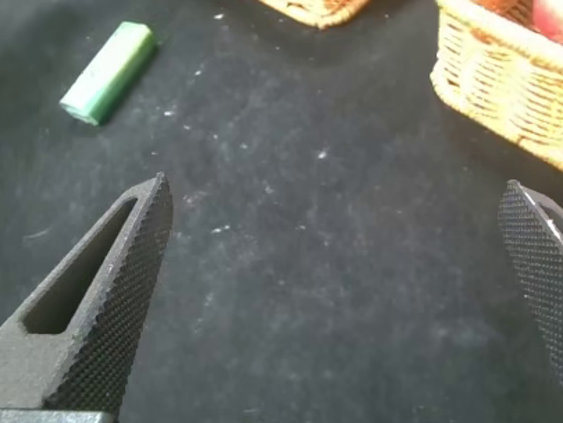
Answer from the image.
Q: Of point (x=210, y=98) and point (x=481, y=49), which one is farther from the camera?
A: point (x=210, y=98)
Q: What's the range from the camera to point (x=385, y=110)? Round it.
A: 0.27 m
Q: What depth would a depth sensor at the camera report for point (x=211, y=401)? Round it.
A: 0.22 m
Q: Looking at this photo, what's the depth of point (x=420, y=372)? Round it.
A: 0.20 m
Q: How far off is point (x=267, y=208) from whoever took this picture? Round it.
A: 0.26 m
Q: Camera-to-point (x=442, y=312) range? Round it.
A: 0.21 m
